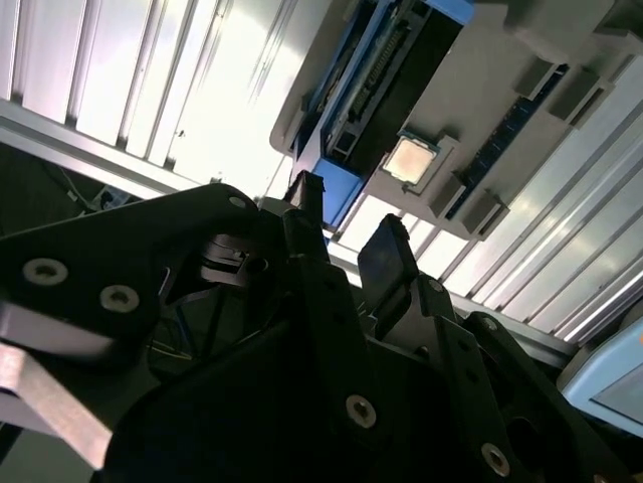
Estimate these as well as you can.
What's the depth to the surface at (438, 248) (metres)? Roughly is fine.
0.38 metres
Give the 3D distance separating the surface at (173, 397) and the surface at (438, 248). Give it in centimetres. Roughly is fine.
35 centimetres
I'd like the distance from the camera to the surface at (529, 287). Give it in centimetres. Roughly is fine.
41 centimetres
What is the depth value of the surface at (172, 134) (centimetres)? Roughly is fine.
32 centimetres
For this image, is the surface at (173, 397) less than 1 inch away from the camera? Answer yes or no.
no
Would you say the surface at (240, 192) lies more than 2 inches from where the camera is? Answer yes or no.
yes
